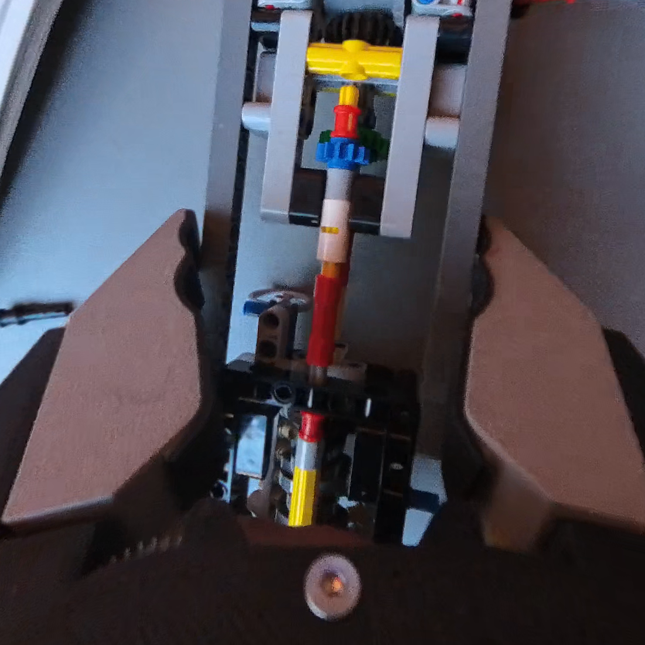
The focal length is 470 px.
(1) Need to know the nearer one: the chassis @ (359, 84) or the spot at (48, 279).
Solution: the chassis @ (359, 84)
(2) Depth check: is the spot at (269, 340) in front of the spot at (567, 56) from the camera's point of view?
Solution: yes
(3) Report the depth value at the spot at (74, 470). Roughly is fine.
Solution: 7 centimetres
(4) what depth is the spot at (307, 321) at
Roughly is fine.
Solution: 16 centimetres
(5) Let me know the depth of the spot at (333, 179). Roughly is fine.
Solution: 12 centimetres
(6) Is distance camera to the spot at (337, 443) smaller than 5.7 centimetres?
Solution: no
